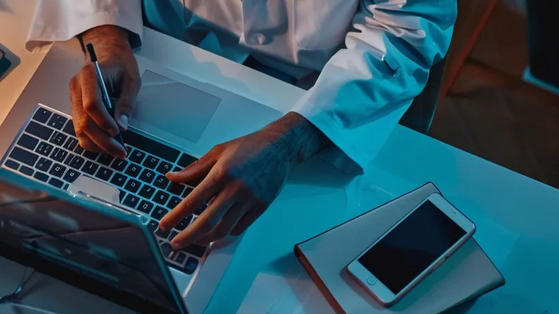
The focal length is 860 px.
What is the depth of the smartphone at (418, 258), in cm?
115.0
